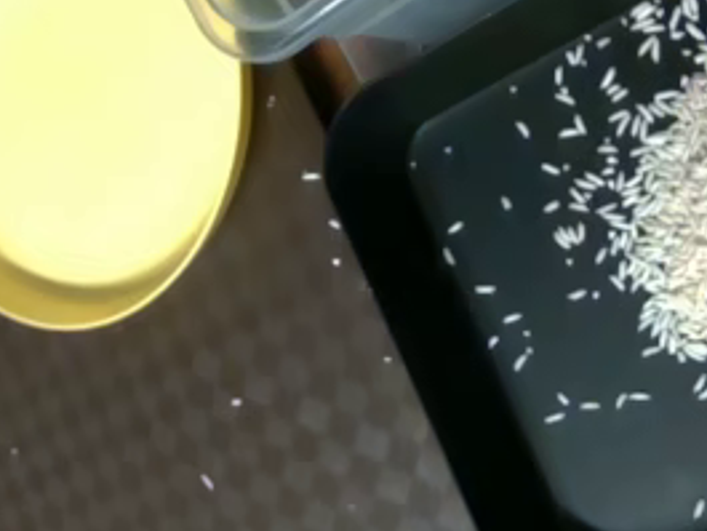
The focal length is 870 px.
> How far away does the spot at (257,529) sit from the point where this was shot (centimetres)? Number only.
34.0
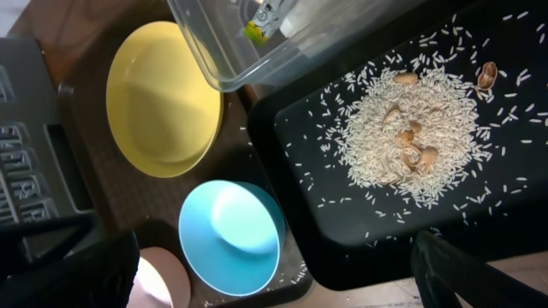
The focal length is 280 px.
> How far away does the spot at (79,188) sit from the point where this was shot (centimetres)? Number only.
42.1
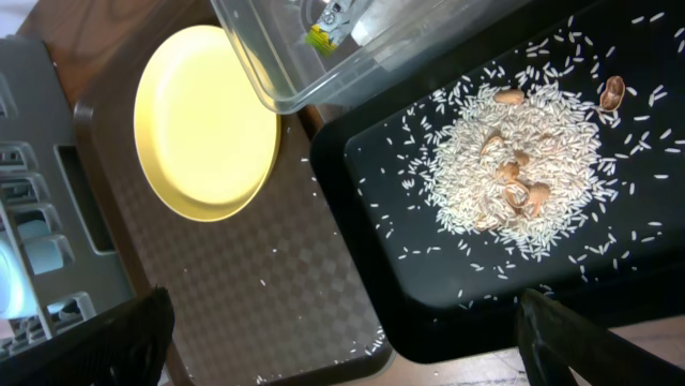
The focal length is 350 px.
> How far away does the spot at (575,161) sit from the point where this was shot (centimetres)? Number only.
22.3
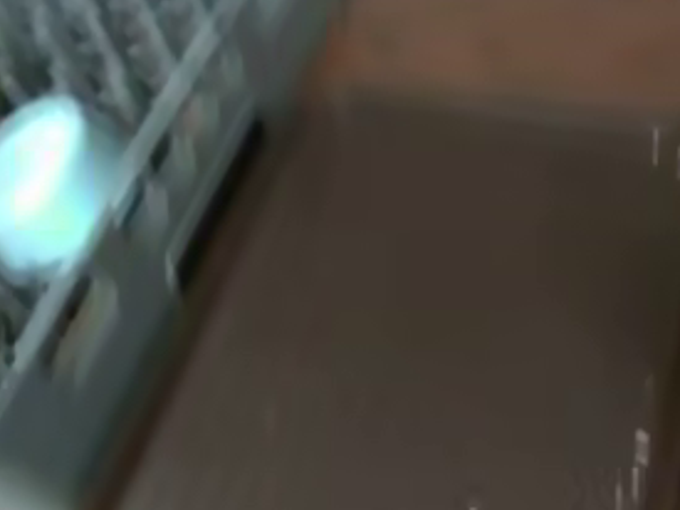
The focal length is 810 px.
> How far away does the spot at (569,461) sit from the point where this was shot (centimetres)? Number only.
40.9
